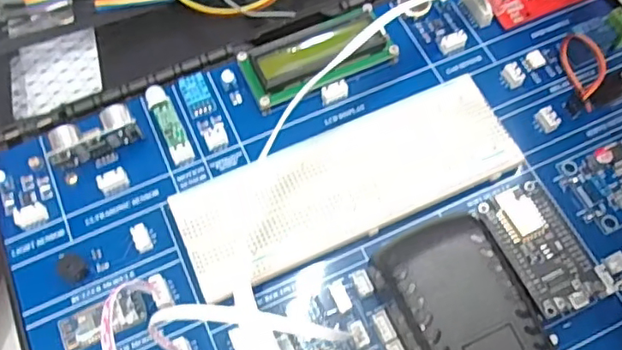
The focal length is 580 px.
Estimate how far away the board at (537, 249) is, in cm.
25.8
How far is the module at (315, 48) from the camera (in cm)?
30.8
